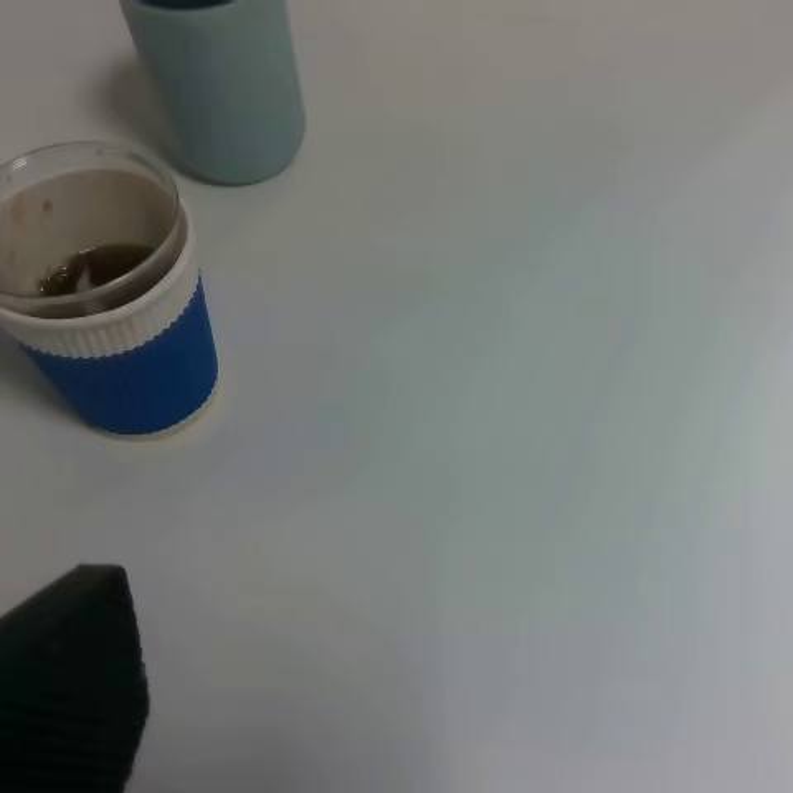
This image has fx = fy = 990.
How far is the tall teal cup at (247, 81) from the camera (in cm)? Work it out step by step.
True size ≈ 5.9 cm
Edge pixels: (158, 96), (297, 73)
Size in the image = √((297 − 158)² + (96 − 73)²) = 141 px
Distance from the camera = focal length × true size / size in the image = 990 × 5.9 / 141 = 41.4 cm
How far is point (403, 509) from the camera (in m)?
0.374
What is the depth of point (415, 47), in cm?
55.2
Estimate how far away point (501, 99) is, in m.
0.525
